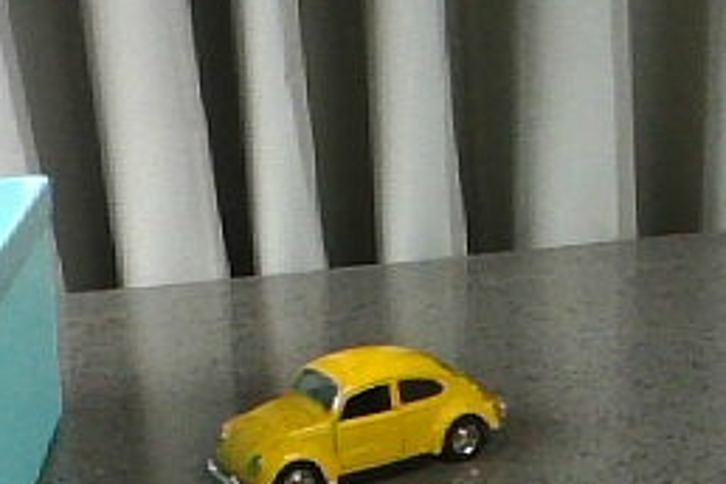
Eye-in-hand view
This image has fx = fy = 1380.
- breadth of the yellow beetle seen at (361, 409): 45 millimeters
- sensor-to-yellow beetle seen at (361, 409) distance: 490 millimeters
- est. length of the yellow beetle seen at (361, 409): 103 millimeters
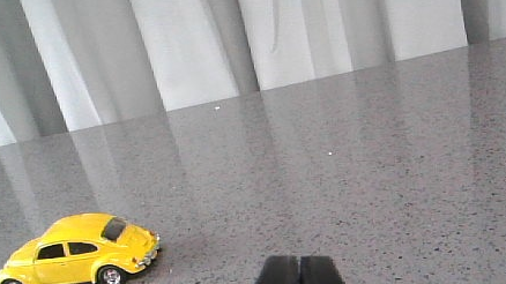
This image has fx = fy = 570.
- sensor-to-yellow beetle seen at (87, 247) distance: 369 millimeters
